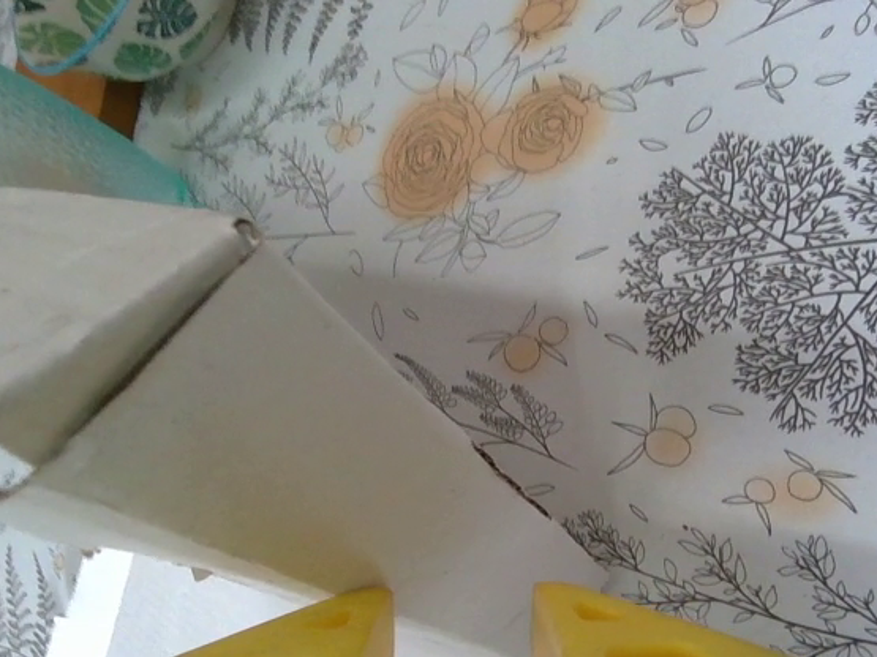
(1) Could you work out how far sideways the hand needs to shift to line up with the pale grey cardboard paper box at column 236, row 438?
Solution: Left by 1.0 in
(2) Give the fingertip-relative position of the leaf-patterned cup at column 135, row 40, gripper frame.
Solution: Left by 5.0 in, up by 3.6 in, forward by 8.2 in
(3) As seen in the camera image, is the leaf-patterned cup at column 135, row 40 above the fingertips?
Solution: Yes
